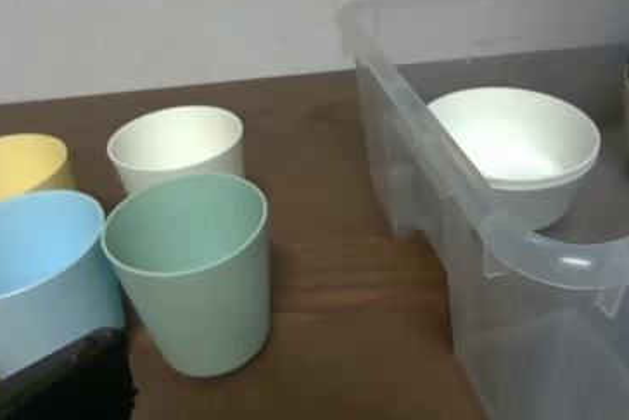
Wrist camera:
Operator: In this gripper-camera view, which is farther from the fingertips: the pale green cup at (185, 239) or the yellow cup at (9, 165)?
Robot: the yellow cup
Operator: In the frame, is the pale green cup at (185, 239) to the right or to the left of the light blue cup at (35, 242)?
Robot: right
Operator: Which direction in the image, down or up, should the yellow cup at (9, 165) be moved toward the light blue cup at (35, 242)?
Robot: down
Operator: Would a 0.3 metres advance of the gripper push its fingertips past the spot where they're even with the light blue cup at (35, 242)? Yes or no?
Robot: yes
